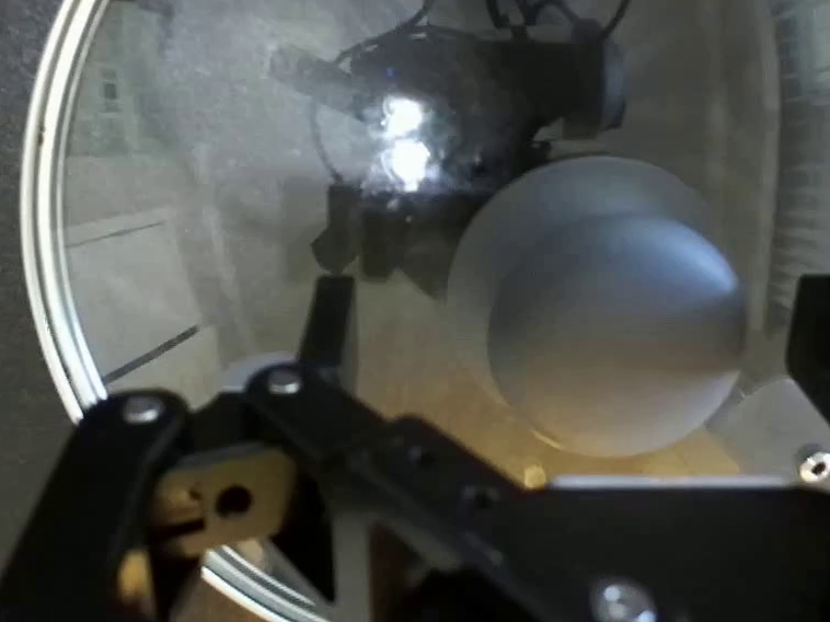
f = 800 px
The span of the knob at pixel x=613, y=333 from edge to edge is 4.9 centimetres.
